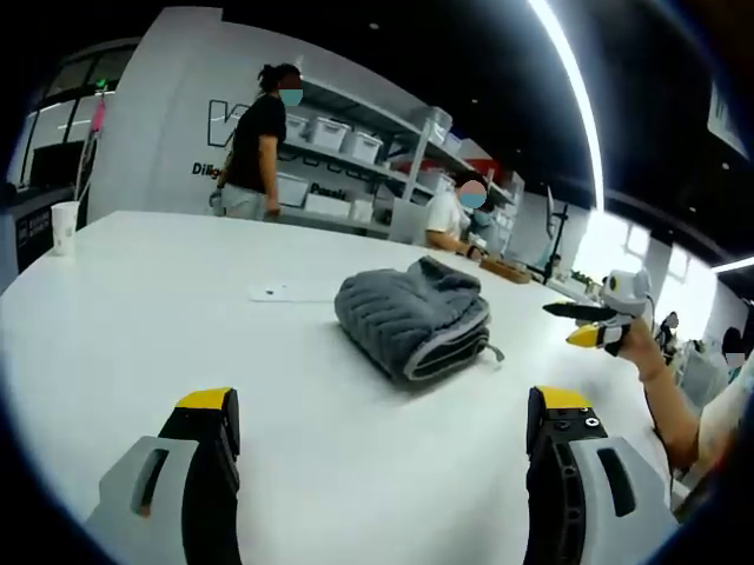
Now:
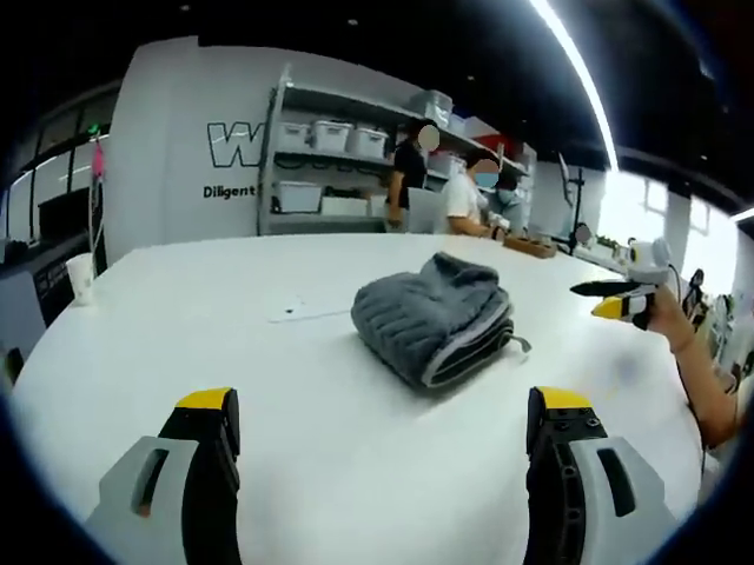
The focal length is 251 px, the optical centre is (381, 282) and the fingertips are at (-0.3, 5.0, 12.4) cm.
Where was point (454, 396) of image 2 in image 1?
[430, 393]
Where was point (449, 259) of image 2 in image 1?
[435, 264]
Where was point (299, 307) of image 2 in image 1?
[281, 290]
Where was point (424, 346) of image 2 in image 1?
[410, 338]
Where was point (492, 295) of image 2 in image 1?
[473, 302]
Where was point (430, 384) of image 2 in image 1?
[412, 377]
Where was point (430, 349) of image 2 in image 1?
[415, 341]
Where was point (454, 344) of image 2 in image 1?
[437, 340]
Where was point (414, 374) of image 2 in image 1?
[396, 365]
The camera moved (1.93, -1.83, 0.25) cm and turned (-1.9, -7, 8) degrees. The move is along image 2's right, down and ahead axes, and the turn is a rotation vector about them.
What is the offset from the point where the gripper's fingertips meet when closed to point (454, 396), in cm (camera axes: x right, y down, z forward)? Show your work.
Match in image 1: (430, 393)
Lens distortion: too large to triangulate
Depth by eye ≈ 21.3 cm
Right of the camera ≈ 6.8 cm
Down from the camera ≈ 10.8 cm
Offset = (right, down, depth) - fingertips = (6.8, 10.8, 21.3) - (-0.3, 5.0, 12.4) = (7.1, 5.8, 8.9) cm
Between the fingers? no
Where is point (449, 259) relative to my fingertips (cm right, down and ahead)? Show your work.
Match in image 1: (435, 264)
Lens distortion: small
Without the rotation = (435, 264) rotated by (1.9, 7, -8) degrees = (464, 245)
Disparity in x = 464 - 449 = 15 px
Pixels from centre = 464 - 381 = 83 px
Depth = (focal length × move right - pixels from centre × move ahead) / disparity = (251 × 1.93 - 83 × 0.25) / 15 = (484.43 - 20.75) / 15 = 463.68 / 15 = 30.9 cm
Right of the camera ≈ 8.6 cm
Down from the camera ≈ -2.9 cm
Offset = (right, down, depth) - fingertips = (8.6, -2.9, 30.9) - (-0.3, 5.0, 12.4) = (8.9, -7.9, 18.5) cm
Between the fingers? no
